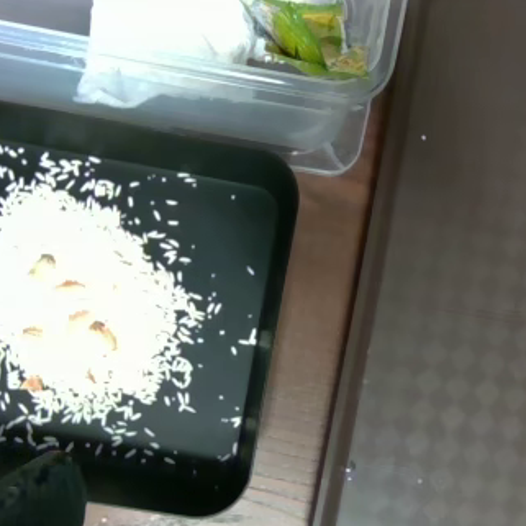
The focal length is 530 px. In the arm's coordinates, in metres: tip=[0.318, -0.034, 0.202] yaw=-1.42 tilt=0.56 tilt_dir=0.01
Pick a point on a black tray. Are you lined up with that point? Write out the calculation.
Black tray: pixel (272, 207)
Where the gripper would land: (272, 384)
Gap right in the image ≈ -0.002 m
Gap up in the image ≈ 0.102 m
Image right, in the arm's axes = (cos(yaw), sin(yaw)) = (cos(-1.42), sin(-1.42)) = (0.150, -0.989)
Image up, in the arm's axes = (-sin(yaw), cos(yaw)) = (0.989, 0.150)
Move = gap right × image right + gap up × image up = -0.002 × (0.150, -0.989) + 0.102 × (0.989, 0.150) = (0.101, 0.017) m
Target = tip + move = (0.318, -0.034) + (0.101, 0.017) = (0.419, -0.017) m
Length of the move = √(0.101² + 0.017²) = 0.102 m
Lined up (within 0.02 m)? 0.102 ≥ 0.02, so no
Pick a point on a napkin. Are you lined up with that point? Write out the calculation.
Napkin: pixel (166, 35)
Where the gripper would land: (272, 384)
Gap right in the image ≈ -0.064 m
Gap up in the image ≈ 0.196 m
Image right, in the arm's axes = (cos(yaw), sin(yaw)) = (cos(-1.42), sin(-1.42)) = (0.150, -0.989)
Image up, in the arm's axes = (-sin(yaw), cos(yaw)) = (0.989, 0.150)
Move = gap right × image right + gap up × image up = -0.064 × (0.150, -0.989) + 0.196 × (0.989, 0.150) = (0.184, 0.093) m
Target = tip + move = (0.318, -0.034) + (0.184, 0.093) = (0.502, 0.059) m
Length of the move = √(0.184² + 0.093²) = 0.206 m
Lined up (within 0.02 m)? 0.206 ≥ 0.02, so no
